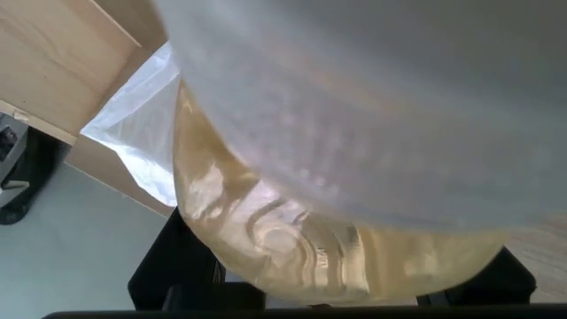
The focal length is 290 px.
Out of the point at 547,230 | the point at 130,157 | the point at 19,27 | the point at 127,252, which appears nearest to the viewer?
the point at 547,230

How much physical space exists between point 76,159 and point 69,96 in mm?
149

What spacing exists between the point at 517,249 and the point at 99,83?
850mm

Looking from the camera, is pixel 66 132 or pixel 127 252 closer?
pixel 66 132

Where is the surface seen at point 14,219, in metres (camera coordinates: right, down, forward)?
(-1.338, 0.304, 1.430)

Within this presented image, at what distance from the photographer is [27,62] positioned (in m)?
0.586

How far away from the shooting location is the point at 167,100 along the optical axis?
441mm

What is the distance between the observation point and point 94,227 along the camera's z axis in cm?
137.0

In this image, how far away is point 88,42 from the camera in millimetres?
654

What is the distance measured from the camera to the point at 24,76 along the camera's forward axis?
0.589 meters

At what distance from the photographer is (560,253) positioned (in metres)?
0.290

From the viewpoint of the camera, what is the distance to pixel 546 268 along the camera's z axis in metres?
0.288

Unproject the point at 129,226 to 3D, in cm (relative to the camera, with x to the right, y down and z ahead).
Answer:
(-73.2, 32.5, 137.7)

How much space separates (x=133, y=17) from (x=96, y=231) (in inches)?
42.93

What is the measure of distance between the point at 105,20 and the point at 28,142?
100.0 cm

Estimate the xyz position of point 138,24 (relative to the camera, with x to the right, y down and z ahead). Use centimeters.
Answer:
(-35.4, -33.1, 70.6)

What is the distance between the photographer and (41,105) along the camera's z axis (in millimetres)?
625

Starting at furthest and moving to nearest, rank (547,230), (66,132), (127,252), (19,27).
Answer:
1. (127,252)
2. (66,132)
3. (19,27)
4. (547,230)

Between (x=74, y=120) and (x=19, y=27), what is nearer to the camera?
(x=19, y=27)

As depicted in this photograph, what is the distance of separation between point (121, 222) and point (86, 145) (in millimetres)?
857

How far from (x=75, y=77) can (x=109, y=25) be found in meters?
0.145

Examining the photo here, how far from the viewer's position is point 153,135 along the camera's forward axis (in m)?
0.466

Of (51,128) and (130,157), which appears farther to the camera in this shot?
(51,128)
